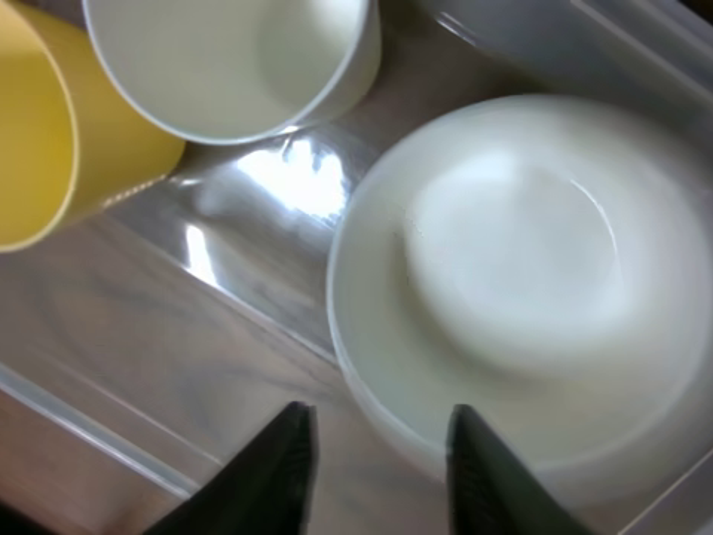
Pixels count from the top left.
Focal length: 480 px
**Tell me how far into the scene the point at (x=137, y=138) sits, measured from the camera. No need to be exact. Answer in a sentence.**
From the lens, the point at (x=137, y=138) is about 17 cm away.

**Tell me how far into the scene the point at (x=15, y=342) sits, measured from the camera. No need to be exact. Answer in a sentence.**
From the lens, the point at (x=15, y=342) is about 28 cm away.

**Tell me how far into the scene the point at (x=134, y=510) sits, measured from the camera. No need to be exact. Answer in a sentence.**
From the lens, the point at (x=134, y=510) is about 30 cm away.

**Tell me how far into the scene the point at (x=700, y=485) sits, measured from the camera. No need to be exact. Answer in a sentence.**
From the lens, the point at (x=700, y=485) is about 23 cm away.

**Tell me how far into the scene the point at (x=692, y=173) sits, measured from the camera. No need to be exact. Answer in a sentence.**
From the lens, the point at (x=692, y=173) is about 19 cm away.

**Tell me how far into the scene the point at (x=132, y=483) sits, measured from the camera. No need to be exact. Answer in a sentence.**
From the lens, the point at (x=132, y=483) is about 30 cm away.

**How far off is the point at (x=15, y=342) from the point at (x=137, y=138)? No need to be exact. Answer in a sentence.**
The point at (x=137, y=138) and the point at (x=15, y=342) are 18 cm apart.

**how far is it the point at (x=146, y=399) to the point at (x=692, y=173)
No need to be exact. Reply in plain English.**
Straight-line distance, the point at (x=146, y=399) to the point at (x=692, y=173): 29 cm.

